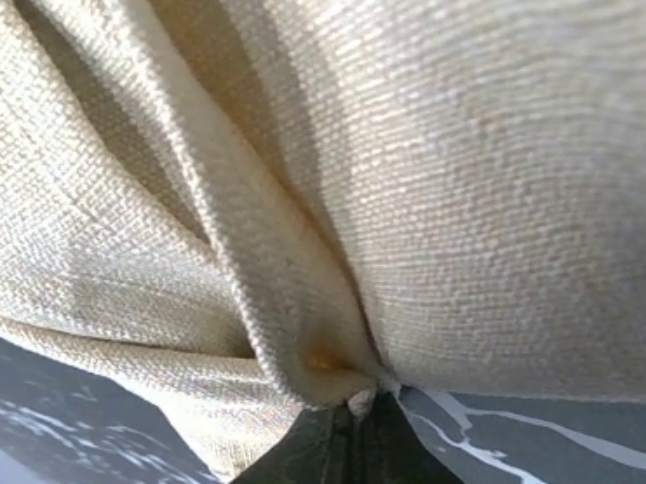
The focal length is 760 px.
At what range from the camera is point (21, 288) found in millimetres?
122

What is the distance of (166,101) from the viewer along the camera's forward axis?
0.09 m

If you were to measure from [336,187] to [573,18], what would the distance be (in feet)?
0.12

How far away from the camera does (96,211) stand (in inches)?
4.15

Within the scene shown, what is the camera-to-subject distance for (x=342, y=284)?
97 mm

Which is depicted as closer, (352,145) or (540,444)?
(352,145)

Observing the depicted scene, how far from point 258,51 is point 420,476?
0.05 meters

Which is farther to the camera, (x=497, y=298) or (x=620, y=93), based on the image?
(x=497, y=298)

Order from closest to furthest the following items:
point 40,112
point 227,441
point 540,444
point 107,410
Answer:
point 40,112 < point 540,444 < point 227,441 < point 107,410

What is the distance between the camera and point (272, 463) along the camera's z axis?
9.7 cm

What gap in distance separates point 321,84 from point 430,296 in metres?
0.03

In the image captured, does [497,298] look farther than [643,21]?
Yes

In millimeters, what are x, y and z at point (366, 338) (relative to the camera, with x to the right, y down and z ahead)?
(6, 13, 103)

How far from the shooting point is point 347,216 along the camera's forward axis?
0.09m

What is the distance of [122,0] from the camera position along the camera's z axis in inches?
3.18

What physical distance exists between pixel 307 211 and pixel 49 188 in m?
0.04

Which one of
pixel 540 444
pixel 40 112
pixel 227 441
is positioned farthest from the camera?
pixel 227 441

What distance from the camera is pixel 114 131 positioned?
0.321ft

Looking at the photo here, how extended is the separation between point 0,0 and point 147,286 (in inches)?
1.71

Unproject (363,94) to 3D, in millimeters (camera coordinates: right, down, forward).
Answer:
(4, -15, 77)

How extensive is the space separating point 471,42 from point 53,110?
5.6cm

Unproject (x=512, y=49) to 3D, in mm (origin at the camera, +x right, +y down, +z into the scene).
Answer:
(16, -16, 64)

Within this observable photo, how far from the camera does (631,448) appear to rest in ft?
0.38
